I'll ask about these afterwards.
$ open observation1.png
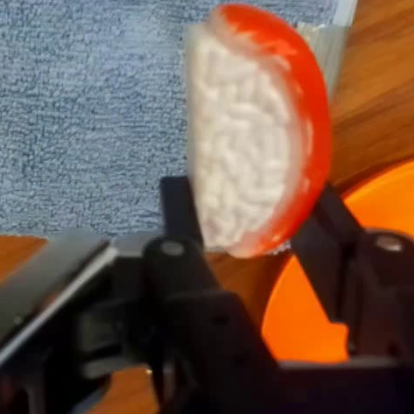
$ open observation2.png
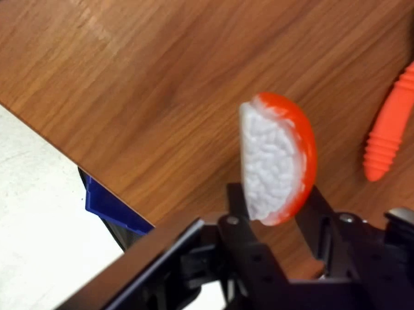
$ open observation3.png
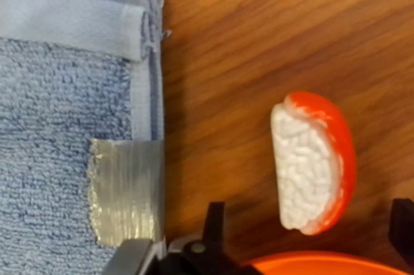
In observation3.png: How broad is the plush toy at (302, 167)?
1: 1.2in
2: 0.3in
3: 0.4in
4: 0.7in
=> 1: 1.2in
